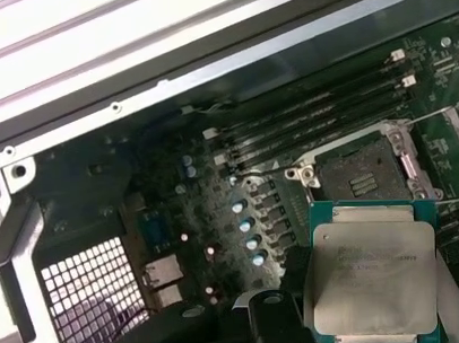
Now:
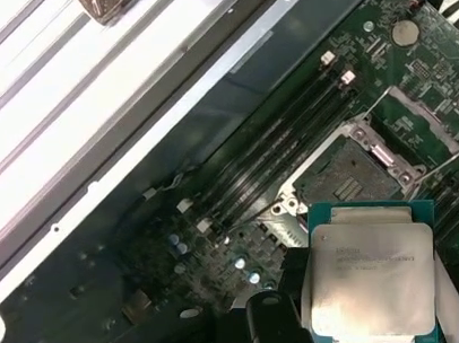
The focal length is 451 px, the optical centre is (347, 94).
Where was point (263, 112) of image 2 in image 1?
[316, 79]
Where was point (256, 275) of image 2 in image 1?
[246, 225]
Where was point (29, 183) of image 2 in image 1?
[76, 54]
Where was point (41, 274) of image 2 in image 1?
[72, 141]
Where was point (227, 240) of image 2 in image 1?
[233, 182]
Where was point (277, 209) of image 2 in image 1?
[291, 173]
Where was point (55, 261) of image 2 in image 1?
[88, 135]
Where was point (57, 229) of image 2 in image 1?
[115, 108]
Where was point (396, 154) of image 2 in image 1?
[422, 169]
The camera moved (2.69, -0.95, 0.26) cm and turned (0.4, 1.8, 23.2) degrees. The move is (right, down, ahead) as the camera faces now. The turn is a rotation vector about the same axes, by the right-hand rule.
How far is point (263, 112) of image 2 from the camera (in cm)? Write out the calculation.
Match in image 1: (316, 79)
Lens distortion: small
With the camera's turn undone = (316, 79) rotated by (-0.4, -1.8, -23.2) degrees = (299, 98)
Shift in x = 299 − 263 = 36 px
Pixels from centre = 299 − 347 = -48 px
Depth = (focal length × move right − pixels from centre × move ahead) ÷ shift = (451 × 2.69 − (-48) × 0.26) ÷ 36 = (1213.19 − (-12.48)) ÷ 36 = 1225.67 ÷ 36 = 34.0 cm
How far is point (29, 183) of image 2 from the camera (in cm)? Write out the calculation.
Match in image 1: (76, 54)
Lens distortion: too large to triangulate
Depth by eye ≈ 35.9 cm
